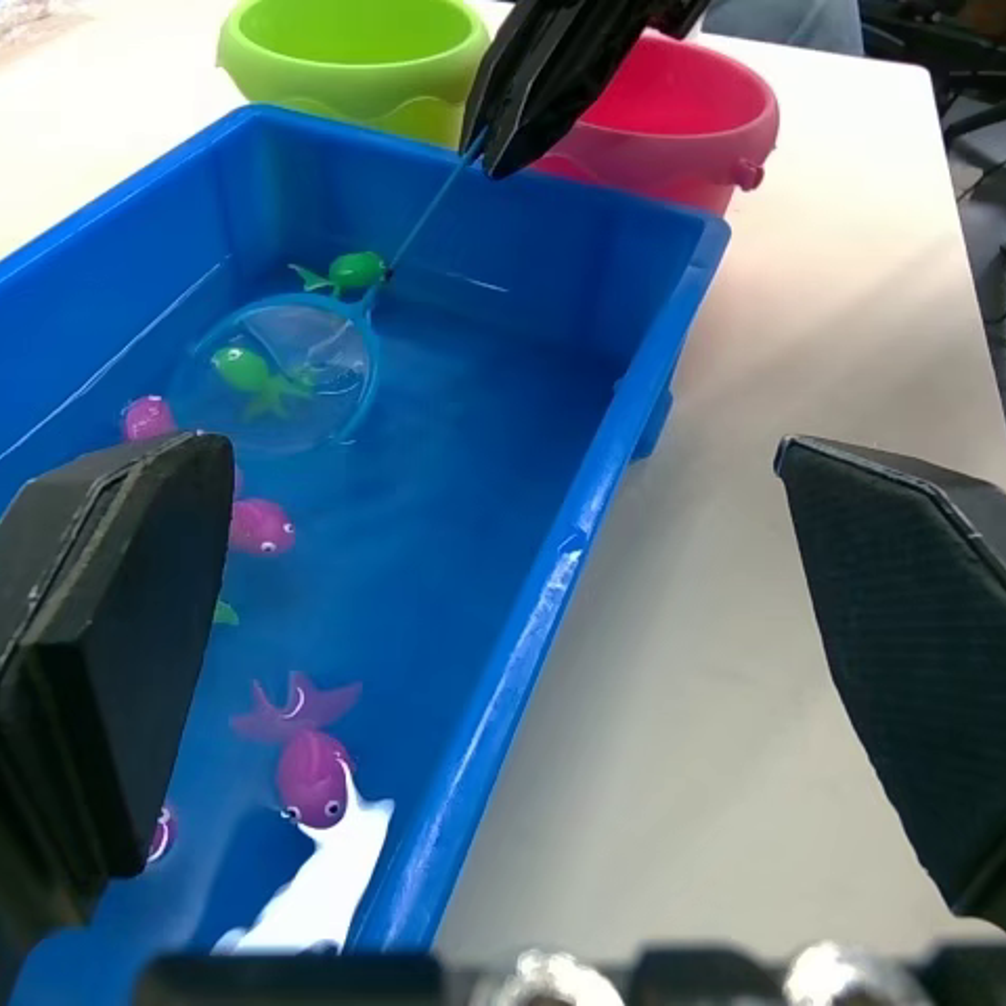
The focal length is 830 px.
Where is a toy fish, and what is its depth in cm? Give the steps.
Location: (311, 780)
Endpoints: (283, 816), (299, 673)
Apparent size = √((299 − 283)² + (816 − 673)²) = 144 px
Physical size ≈ 3.7 cm
Depth = focal length × physical size / apparent size = 830 × 3.7 / 144 = 21.3 cm
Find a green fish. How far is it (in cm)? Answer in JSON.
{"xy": [353, 271], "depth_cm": 32.8}
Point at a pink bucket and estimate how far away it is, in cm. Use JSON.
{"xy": [684, 141], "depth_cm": 30.1}
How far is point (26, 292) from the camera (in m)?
0.238
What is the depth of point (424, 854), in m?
0.139
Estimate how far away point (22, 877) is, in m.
0.062
